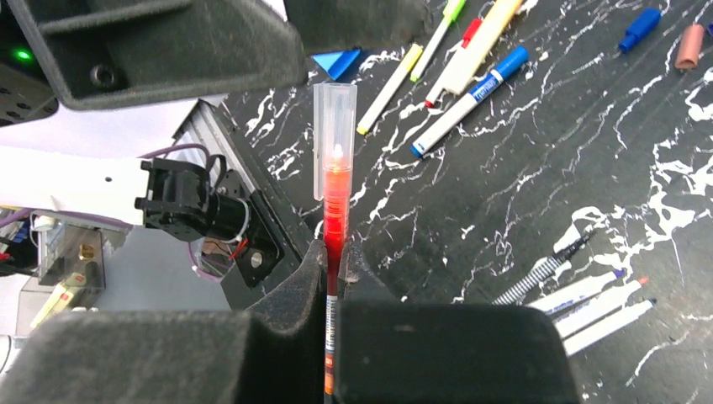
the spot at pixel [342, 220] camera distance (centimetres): 13.8
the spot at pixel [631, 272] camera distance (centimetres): 26.5
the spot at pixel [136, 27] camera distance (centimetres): 10.5
